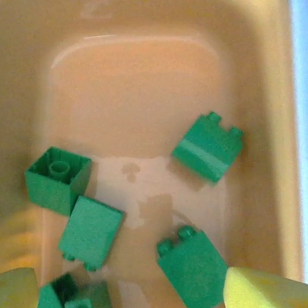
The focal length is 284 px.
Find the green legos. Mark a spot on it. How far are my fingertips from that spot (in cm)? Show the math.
Where the fingertips would meet: pixel (130, 281), depth ≈ 9.3 cm
Green legos: pixel (90, 234), depth ≈ 18.1 cm
Forward = object depth − fingertip depth = 18.1 − 9.3 = 8.8 cm
Right of the fingertips ≈ -2.4 cm
Down from the fingertips ≈ 0.3 cm
Straight-line distance = √(forward² + right² + down²) = √(8.8² + (-2.4)² + 0.3²) = 9.1 cm
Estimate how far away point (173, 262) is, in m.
0.158
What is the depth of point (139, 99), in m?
0.202
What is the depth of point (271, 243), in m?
0.137
